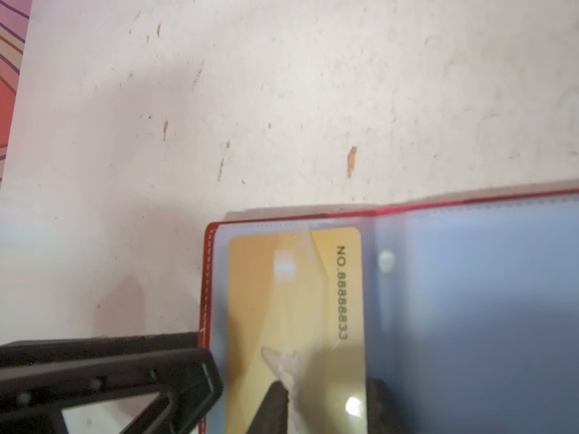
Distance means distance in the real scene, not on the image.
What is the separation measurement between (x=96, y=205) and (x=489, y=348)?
0.787ft

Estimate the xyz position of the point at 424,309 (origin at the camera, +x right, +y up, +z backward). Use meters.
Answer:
(0.035, -0.023, -0.086)

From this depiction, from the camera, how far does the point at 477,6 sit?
8.9 cm

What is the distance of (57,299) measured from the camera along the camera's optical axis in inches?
10.42

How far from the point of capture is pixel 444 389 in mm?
82

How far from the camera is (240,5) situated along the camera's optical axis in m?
0.159

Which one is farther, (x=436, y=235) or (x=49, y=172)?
(x=49, y=172)

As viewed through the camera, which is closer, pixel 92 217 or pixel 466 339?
pixel 466 339

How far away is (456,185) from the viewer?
8.9 centimetres

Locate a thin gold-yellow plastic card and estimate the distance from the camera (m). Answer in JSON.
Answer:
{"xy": [276, 297], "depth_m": 0.112}

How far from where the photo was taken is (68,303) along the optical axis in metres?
0.252

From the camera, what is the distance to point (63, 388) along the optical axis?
0.100 metres

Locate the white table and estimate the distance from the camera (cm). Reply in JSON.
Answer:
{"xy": [382, 61], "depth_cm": 10.7}

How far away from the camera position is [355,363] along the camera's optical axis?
94 millimetres

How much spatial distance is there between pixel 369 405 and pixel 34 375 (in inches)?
3.44

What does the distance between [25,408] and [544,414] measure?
0.123 meters

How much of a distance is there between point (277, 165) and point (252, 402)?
0.257 feet

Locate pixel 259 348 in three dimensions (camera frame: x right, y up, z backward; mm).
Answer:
(-9, -40, -115)

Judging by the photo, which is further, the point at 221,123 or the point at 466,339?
the point at 221,123
